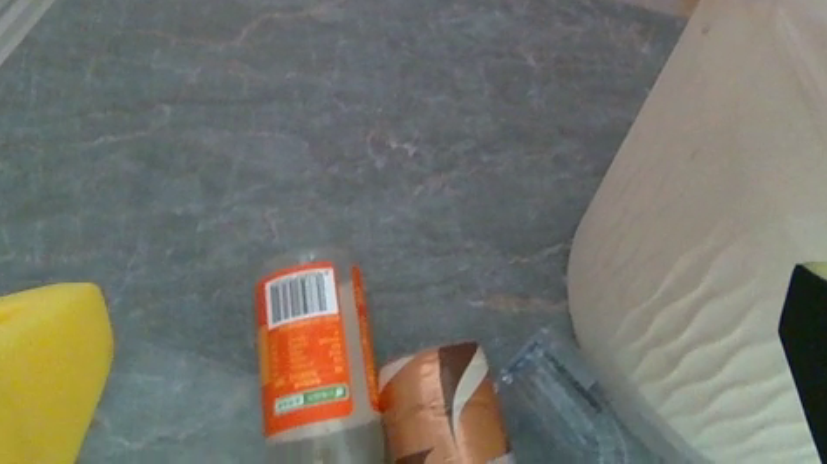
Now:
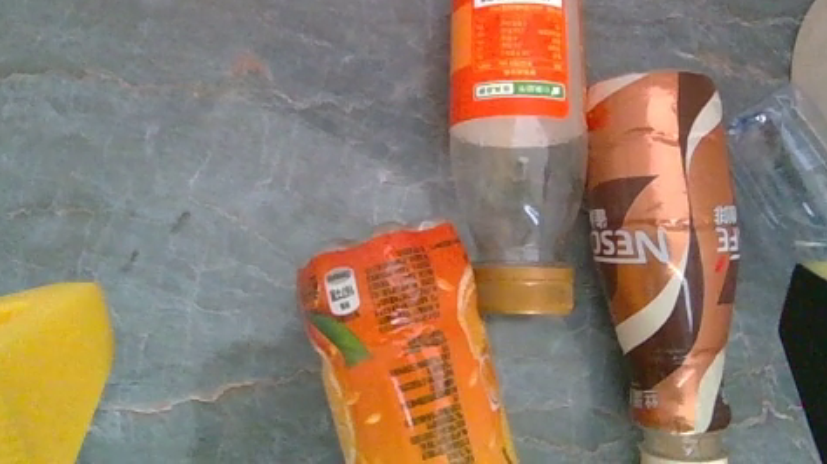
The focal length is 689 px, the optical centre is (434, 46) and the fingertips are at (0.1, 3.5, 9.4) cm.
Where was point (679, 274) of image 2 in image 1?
out of view
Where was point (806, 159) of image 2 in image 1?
[565, 390]
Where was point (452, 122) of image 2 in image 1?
[265, 436]
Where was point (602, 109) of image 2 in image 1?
[389, 389]
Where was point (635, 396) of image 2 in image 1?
out of view
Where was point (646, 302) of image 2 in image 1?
out of view
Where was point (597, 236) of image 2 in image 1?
out of view
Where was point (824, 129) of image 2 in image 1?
[575, 360]
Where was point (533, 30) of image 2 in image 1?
[315, 341]
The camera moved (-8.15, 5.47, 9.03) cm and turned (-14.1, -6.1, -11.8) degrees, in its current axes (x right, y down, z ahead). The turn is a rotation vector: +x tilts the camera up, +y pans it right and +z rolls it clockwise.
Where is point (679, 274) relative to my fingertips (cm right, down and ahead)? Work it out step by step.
Match in image 1: out of view, so can't triangulate
Depth by eye ≈ 25.7 cm
Right of the camera = (x − centre x) × depth ÷ focal length = (679 − 434) × 25.7 ÷ 689 = 9.1 cm
Down from the camera = (y − centre y) × depth ÷ focal length = (274 − 46) × 25.7 ÷ 689 = 8.5 cm
From the fingertips = (right, down, depth) − fingertips = (9.1, 8.5, 25.7) − (0.1, 3.5, 9.4) = (9.0, 5.0, 16.3) cm
Would closing now pinch that exact spot? no
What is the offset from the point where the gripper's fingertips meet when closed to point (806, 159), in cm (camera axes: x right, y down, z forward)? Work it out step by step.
Match in image 1: (565, 390)
Lens distortion: small
Without the rotation = (565, 390) rotated by (14.1, 6.1, 11.8) degrees = (575, 228)
Disparity in x = 575 − 806 = -231 px
Pixels from centre = 575 − 434 = 141 px
Depth = (focal length × move right − pixels from centre × move ahead) ÷ disparity = (689 × (-8.15) − 141 × 9.03) ÷ (-231) = (-5615.35 − 1273.23) ÷ (-231) = -6888.58 ÷ (-231) = 29.8 cm
Right of the camera ≈ 16.3 cm
Down from the camera ≈ 4.9 cm
From the fingertips = (right, down, depth) − fingertips = (16.3, 4.9, 29.8) − (0.1, 3.5, 9.4) = (16.2, 1.4, 20.4) cm
Would closing now pinch that exact spot? no
